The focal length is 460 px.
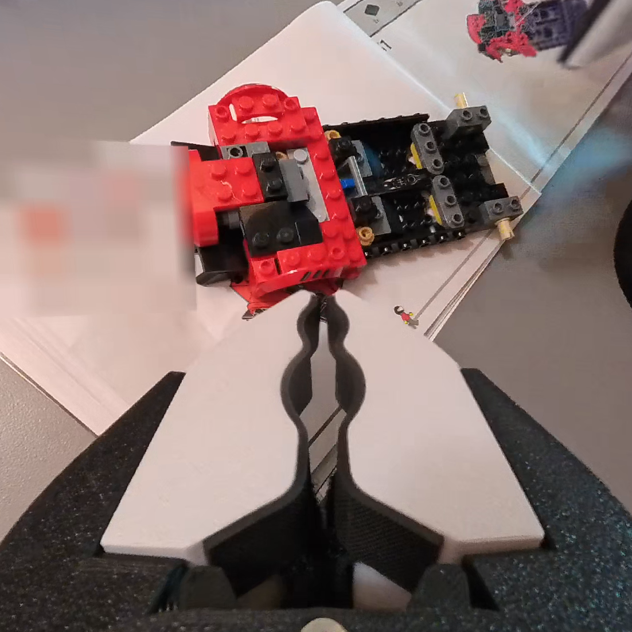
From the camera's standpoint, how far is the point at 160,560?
62 mm

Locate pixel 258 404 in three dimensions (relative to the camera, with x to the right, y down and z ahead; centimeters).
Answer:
(-1.1, 1.7, 8.8)

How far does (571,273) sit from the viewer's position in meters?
0.205

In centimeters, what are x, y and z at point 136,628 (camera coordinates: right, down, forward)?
(-2.0, 3.5, 5.1)

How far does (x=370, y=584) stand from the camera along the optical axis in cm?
13.5

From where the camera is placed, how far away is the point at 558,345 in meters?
0.191

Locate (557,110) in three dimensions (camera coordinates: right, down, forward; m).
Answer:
(0.122, -0.102, 0.234)

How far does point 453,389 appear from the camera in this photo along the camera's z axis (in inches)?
3.52

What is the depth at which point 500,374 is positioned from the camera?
0.180 m

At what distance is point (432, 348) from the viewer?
101mm

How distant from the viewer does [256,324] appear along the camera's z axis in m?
0.110

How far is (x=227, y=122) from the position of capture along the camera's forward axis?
0.527 ft
